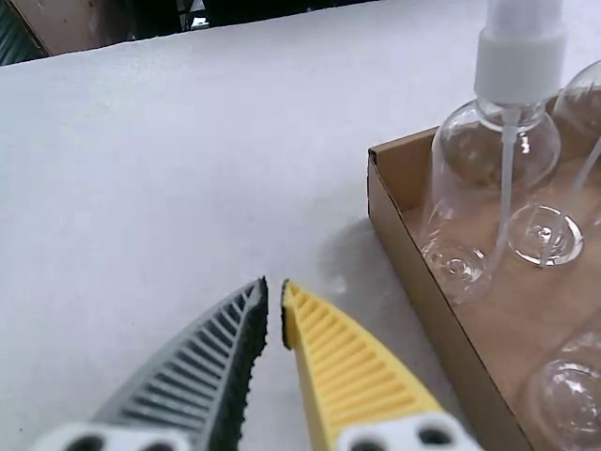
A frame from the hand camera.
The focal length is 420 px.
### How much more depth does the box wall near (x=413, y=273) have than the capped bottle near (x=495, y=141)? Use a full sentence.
The offset in depth of the box wall near (x=413, y=273) relative to the capped bottle near (x=495, y=141) is 4.7 cm.

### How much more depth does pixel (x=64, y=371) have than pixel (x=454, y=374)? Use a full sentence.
The offset in depth of pixel (x=64, y=371) relative to pixel (x=454, y=374) is 3.1 cm.

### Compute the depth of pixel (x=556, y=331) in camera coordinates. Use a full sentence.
The z-distance from the camera to pixel (x=556, y=331) is 20.0 cm.

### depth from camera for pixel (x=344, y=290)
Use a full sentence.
The camera sees pixel (x=344, y=290) at a depth of 21.7 cm.

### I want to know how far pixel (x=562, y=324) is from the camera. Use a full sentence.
Pixel (x=562, y=324) is at a depth of 20.1 cm.

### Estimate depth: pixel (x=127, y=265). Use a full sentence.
The z-distance from the camera to pixel (x=127, y=265) is 24.2 cm.

